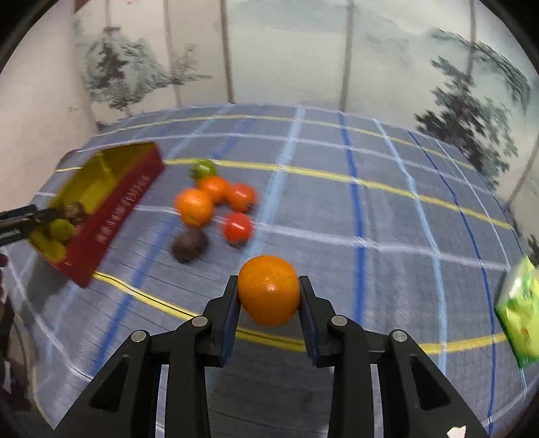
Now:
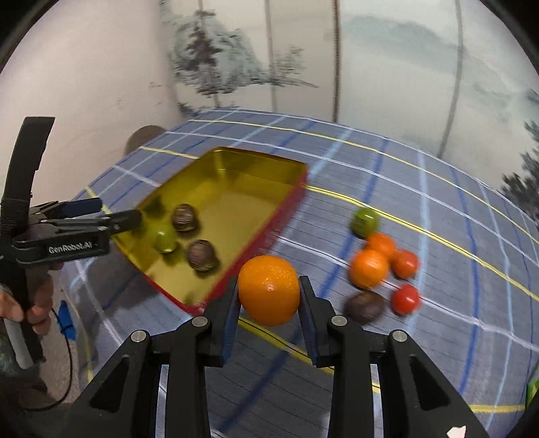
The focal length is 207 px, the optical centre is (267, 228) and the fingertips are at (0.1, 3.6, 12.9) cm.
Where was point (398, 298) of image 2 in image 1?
[228, 229]
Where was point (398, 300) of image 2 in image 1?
[228, 231]
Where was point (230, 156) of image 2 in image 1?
[112, 156]
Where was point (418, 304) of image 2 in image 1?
[254, 231]
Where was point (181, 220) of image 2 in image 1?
[71, 214]
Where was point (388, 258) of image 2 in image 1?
[218, 195]
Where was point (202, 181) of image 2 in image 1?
[93, 182]
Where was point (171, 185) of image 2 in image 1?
[68, 192]
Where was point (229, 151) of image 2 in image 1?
[109, 151]
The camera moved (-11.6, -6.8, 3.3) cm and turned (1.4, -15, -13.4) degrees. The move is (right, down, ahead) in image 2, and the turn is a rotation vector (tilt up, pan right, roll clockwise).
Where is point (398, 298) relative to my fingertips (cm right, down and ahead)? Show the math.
Same point in image 1: (228, 229)
Lens distortion: too large to triangulate
Depth by eye ≈ 16.5 cm
Right of the camera ≈ 12.8 cm
Down from the camera ≈ 6.8 cm
Offset = (right, down, depth) − fingertips = (12.8, 6.8, 16.5) − (0.1, 3.6, 12.9) = (12.7, 3.2, 3.6) cm
Would the fingertips close on that exact spot? no
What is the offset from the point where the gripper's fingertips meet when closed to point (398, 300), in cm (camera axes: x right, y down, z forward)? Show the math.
Same point in image 1: (228, 231)
Lens distortion: too large to triangulate
Depth by eye ≈ 16.4 cm
Right of the camera ≈ 12.7 cm
Down from the camera ≈ 7.0 cm
Offset = (right, down, depth) − fingertips = (12.7, 7.0, 16.4) − (0.1, 3.6, 12.9) = (12.6, 3.4, 3.5) cm
Would the fingertips close on that exact spot? no
